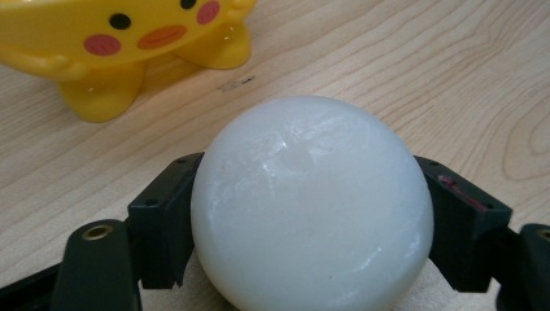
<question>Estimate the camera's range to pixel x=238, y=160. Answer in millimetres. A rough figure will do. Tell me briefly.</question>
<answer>Depth: 73 mm.</answer>
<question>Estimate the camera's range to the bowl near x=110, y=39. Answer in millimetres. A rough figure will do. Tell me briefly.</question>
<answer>Depth: 84 mm.</answer>
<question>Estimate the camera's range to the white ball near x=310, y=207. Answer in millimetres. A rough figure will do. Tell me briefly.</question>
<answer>Depth: 68 mm.</answer>
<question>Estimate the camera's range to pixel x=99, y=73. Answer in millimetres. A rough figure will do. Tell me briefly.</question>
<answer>Depth: 110 mm.</answer>
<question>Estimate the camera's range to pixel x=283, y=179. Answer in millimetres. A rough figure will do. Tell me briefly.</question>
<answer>Depth: 70 mm.</answer>
